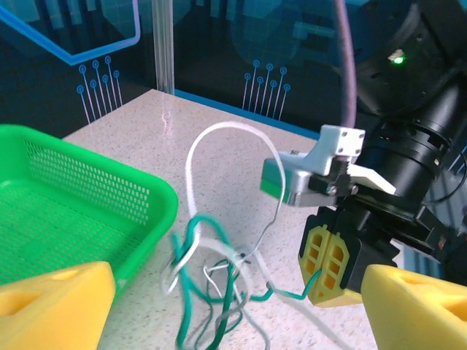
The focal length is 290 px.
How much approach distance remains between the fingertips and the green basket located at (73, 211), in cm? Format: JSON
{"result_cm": 30.8}
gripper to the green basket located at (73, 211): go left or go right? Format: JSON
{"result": "left"}
